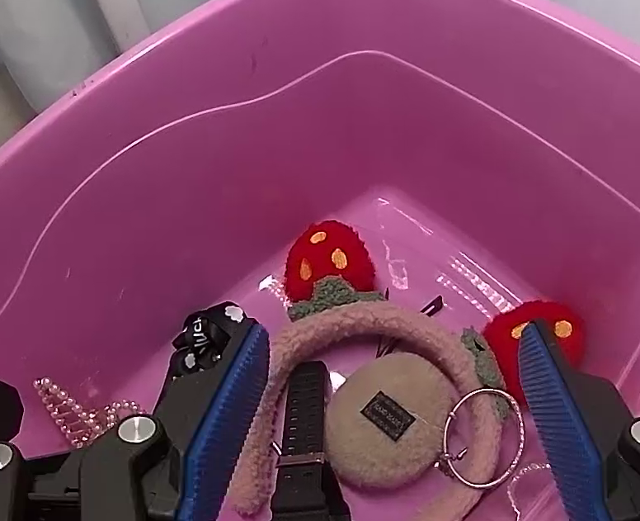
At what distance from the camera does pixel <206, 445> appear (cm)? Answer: 8.4cm
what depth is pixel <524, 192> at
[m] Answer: 0.256m
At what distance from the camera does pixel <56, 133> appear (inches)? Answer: 8.2in
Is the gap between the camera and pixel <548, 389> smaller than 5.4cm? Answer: no
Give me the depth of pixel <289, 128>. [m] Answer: 0.294m
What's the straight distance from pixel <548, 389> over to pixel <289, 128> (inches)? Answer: 9.2in
